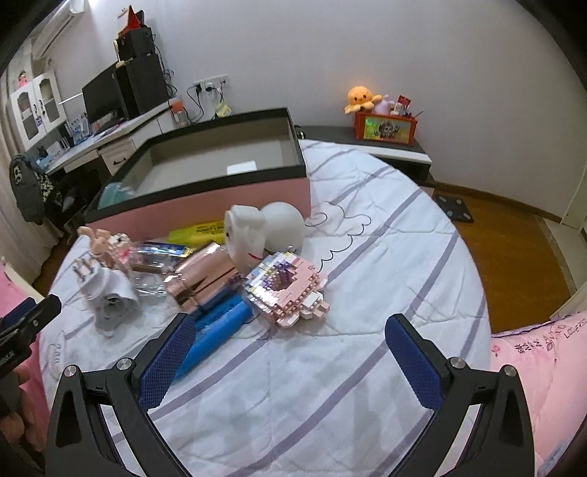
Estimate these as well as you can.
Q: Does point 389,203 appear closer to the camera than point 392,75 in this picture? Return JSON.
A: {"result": true}
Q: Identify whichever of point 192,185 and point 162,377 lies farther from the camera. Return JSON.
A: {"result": "point 192,185"}
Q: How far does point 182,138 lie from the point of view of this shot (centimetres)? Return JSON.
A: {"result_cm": 35.1}
